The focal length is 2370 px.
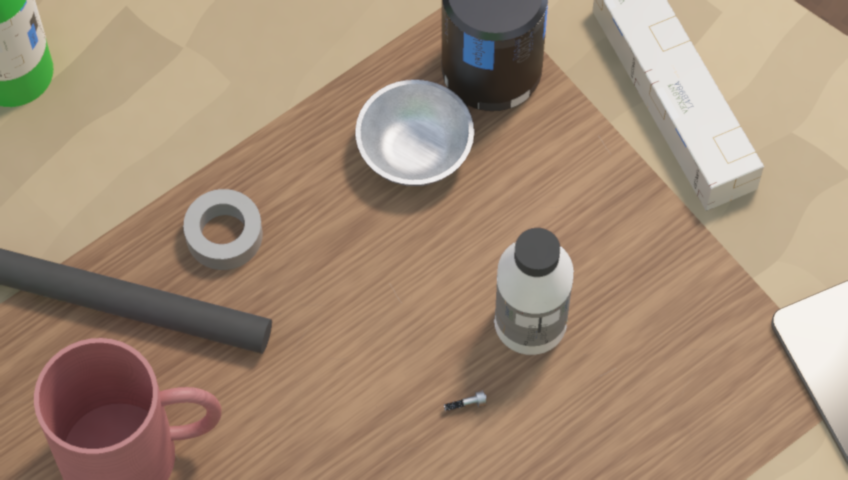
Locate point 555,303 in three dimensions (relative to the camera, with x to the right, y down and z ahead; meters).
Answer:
(0.087, 0.042, 1.566)

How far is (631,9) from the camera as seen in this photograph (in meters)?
1.711

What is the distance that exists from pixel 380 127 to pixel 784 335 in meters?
0.324

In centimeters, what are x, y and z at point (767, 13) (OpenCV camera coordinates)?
(25.5, -16.8, 175.3)

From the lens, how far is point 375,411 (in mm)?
1619

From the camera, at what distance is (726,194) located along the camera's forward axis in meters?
1.672

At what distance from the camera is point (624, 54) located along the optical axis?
1.719 m

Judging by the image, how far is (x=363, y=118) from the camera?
1.685 metres

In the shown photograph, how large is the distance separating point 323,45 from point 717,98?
0.960 ft

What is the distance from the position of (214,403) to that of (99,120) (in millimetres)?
280

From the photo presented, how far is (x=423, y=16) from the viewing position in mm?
1753

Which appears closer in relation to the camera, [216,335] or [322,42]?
[216,335]

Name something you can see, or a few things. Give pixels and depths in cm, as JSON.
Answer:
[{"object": "can", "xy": [493, 50], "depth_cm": 163.3}]

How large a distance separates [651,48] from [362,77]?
212 mm

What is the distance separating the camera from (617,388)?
1626mm

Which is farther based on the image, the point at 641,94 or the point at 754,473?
the point at 641,94

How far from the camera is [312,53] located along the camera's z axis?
1.740m
